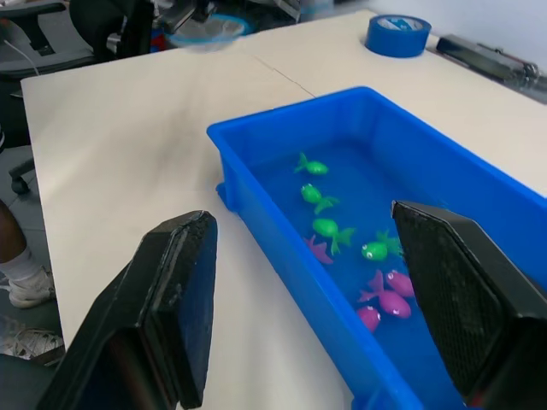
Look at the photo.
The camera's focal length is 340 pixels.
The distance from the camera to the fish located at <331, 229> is 30.3 cm.
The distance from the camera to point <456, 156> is 30.7 cm.
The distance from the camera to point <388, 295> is 25.5 cm.
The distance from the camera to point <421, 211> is 8.3 cm.
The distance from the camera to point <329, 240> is 30.1 cm.
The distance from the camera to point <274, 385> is 22.8 cm.
